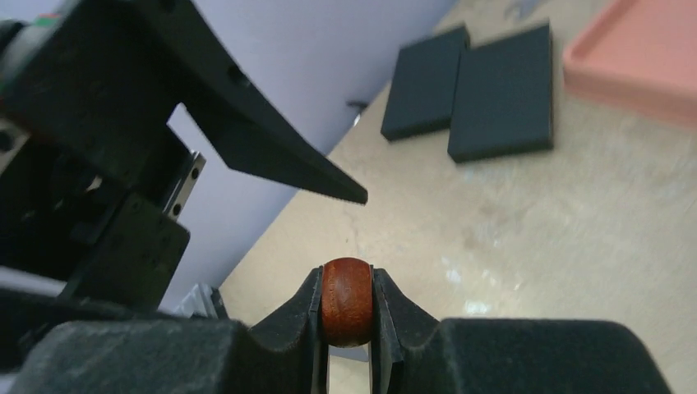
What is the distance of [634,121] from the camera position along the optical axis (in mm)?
309

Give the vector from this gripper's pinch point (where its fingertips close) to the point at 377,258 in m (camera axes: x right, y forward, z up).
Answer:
(0.027, 0.257, -0.038)

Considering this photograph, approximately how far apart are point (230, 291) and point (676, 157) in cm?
53.9

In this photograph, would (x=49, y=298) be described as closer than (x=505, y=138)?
Yes

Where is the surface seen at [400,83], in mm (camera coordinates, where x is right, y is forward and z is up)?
(62, 483, 161)

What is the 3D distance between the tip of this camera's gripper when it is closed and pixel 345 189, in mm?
35

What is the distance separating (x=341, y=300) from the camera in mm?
102

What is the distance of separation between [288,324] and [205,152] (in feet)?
1.492

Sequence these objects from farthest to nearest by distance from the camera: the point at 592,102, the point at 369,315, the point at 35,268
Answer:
1. the point at 592,102
2. the point at 35,268
3. the point at 369,315

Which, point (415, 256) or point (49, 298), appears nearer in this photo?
point (49, 298)

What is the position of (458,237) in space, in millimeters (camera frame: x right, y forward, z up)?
(104, 359, -36)

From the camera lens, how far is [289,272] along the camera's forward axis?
480 mm

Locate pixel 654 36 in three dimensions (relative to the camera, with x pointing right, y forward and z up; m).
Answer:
(0.272, 0.320, 0.150)

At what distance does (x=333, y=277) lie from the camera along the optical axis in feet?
0.363

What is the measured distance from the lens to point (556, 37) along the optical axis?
15.69 inches

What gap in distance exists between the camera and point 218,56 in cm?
12.1

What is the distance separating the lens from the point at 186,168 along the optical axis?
167 mm

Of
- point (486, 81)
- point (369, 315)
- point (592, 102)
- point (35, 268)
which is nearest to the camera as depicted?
point (369, 315)

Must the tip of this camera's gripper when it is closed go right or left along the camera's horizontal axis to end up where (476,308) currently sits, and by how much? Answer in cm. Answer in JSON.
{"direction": "right", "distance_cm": 11.0}

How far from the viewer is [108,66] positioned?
4.00 inches

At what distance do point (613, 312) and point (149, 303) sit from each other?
299 mm

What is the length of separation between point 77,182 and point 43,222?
0.016 m

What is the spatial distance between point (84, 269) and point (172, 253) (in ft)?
0.133

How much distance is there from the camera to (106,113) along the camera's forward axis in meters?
0.105

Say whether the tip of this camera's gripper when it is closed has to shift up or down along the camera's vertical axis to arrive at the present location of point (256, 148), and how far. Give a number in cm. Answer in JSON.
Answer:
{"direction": "up", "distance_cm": 4.9}

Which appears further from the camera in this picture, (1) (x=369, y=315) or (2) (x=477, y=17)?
(2) (x=477, y=17)

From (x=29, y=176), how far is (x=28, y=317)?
42mm
